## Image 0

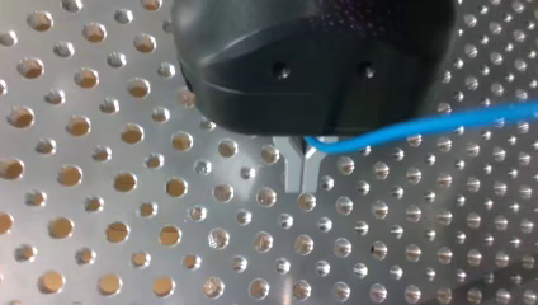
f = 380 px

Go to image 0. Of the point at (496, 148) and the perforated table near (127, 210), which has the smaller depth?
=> The perforated table near (127, 210).
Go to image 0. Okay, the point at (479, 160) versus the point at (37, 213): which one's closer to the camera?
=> The point at (37, 213).
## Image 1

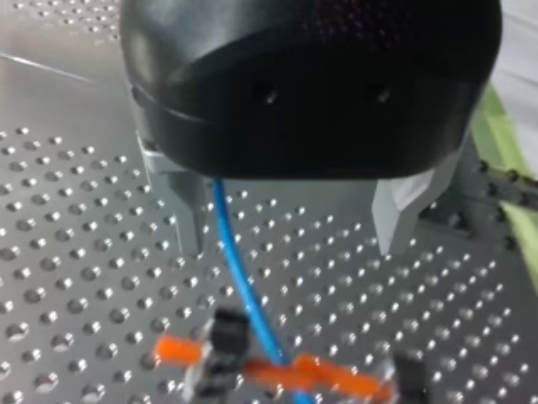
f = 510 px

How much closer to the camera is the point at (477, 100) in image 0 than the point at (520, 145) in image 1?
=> 26.9 cm.
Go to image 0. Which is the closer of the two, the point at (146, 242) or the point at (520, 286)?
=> The point at (146, 242).
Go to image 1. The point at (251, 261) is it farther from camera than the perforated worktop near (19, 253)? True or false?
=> True.
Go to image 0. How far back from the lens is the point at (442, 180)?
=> 21.0 cm.
